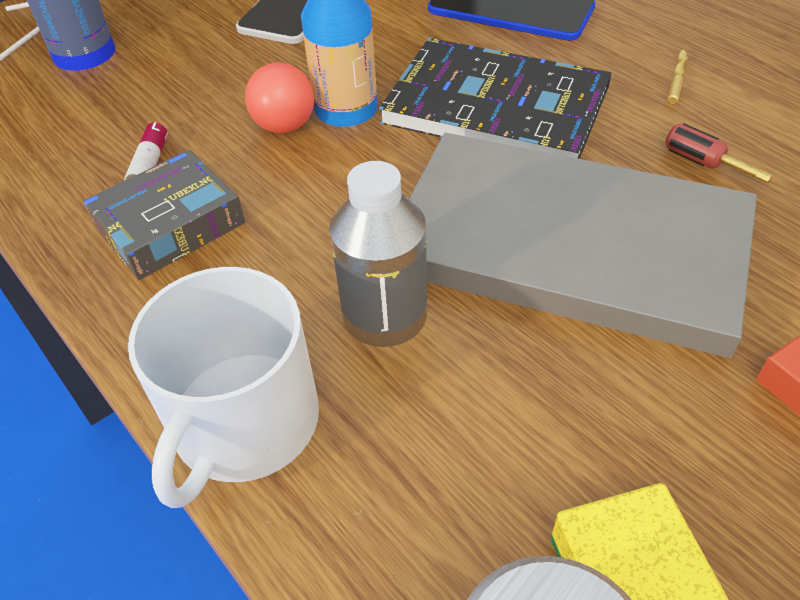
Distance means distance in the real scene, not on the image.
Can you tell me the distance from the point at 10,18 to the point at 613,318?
27.20 inches

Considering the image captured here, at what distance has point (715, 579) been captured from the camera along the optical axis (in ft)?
1.20

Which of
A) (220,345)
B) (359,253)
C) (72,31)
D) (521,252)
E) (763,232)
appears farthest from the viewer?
(72,31)

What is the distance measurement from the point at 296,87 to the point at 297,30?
0.16 metres

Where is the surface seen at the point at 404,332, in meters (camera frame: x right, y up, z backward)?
(0.003, -0.021, -0.495)

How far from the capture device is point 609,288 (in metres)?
0.50

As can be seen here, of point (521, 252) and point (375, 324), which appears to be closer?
point (375, 324)

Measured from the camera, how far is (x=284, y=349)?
1.571 ft

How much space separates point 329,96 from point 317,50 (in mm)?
42

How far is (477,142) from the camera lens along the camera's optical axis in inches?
23.57

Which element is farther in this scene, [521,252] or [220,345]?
[521,252]

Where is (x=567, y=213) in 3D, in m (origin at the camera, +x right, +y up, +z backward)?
(0.119, 0.062, -0.544)

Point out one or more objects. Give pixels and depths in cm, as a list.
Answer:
- screwdriver (707, 150): 58.9 cm
- ball (279, 97): 60.9 cm

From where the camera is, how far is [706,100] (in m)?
0.66

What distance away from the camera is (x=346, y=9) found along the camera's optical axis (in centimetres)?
58.4

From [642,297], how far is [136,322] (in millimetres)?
309

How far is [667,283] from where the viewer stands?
498mm

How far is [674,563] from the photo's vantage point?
371 millimetres
